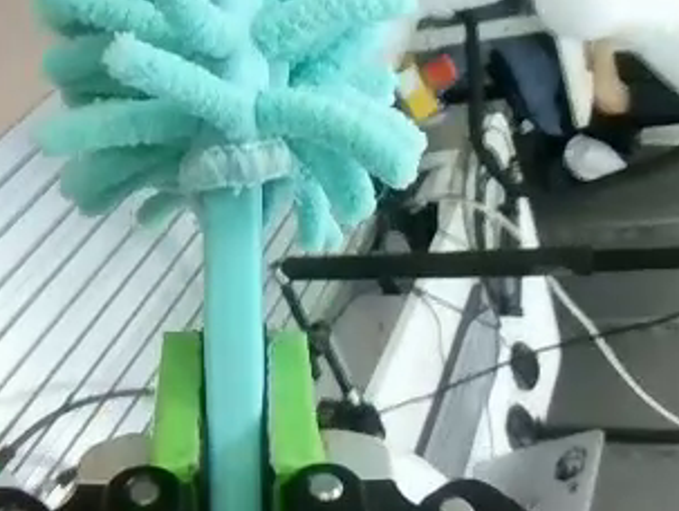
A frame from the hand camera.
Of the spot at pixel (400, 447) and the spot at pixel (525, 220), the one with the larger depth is the spot at pixel (525, 220).
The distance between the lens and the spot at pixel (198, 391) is 135mm.
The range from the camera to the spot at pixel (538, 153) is 2583mm.
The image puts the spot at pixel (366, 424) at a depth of 863mm.
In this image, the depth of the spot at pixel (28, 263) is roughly 607mm.
